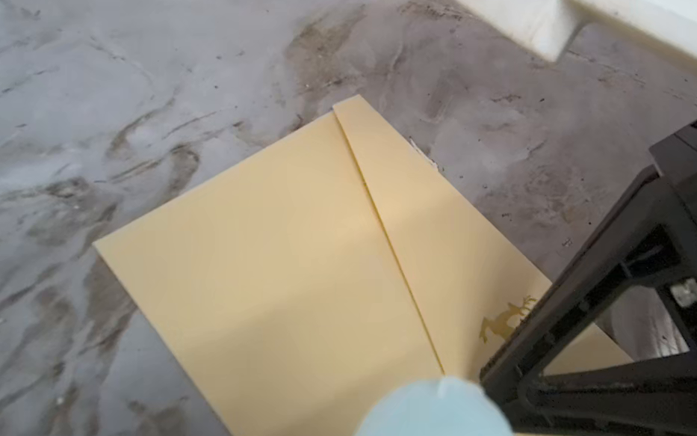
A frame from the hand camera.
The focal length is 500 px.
What is the true 3D distance from the spot at (303, 93) to the spot at (567, 193)?
Answer:
I'd say 12.0 cm.
Let me know the depth of the spot at (405, 202).
Answer:
Looks like 19.2 cm.
How do the spot at (303, 93) and the spot at (422, 264) compare, which is closer to the camera?
Answer:
The closer one is the spot at (422, 264).
What's the range from the camera to the spot at (532, 315)?
Answer:
That's 13.6 cm.
